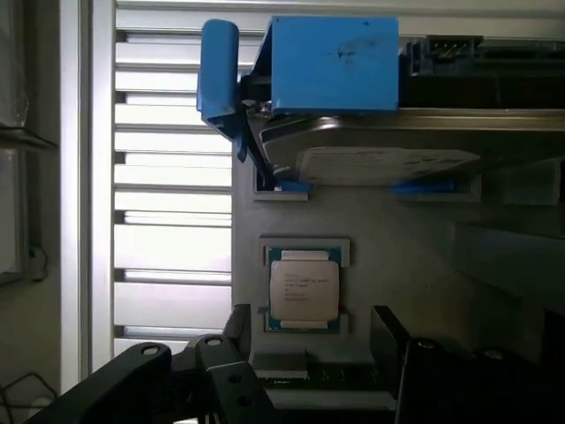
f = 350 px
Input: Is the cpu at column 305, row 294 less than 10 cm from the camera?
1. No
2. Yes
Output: 1
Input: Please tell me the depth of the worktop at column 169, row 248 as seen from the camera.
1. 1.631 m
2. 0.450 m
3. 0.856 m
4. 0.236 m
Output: 4
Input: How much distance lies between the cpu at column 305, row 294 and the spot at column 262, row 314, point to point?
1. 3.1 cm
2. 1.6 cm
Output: 1
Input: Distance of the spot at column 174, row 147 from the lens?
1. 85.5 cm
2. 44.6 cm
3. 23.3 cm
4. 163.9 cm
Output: 3
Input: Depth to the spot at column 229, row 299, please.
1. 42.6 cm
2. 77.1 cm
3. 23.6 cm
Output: 3
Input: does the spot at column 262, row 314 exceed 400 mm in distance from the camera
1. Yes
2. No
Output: 2
